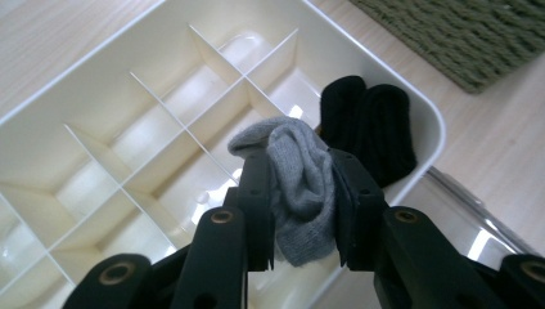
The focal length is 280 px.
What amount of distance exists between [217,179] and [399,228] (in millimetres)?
183

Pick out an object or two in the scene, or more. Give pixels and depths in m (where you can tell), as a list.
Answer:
- black sock [369, 129]: 0.178 m
- grey sock [300, 187]

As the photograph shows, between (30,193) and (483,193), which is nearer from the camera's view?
(30,193)

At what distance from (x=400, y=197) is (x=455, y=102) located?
0.16m

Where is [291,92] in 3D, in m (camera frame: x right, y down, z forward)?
(0.016, -0.056, 0.252)

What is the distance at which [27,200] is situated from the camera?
19.5cm

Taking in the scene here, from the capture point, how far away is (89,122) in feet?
0.68

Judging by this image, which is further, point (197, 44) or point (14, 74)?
point (14, 74)

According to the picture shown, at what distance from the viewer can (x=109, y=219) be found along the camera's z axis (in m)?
0.20

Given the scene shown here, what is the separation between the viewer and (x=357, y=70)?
0.642 ft

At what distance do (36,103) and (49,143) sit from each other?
0.04 meters

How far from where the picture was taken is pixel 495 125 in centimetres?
25.2

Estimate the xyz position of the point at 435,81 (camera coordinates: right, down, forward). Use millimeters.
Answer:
(152, -68, 260)

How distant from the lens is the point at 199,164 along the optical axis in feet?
0.77

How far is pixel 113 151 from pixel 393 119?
220 mm

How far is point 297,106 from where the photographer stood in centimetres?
24.9

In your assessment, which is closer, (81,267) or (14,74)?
(81,267)

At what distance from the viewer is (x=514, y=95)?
0.26 meters
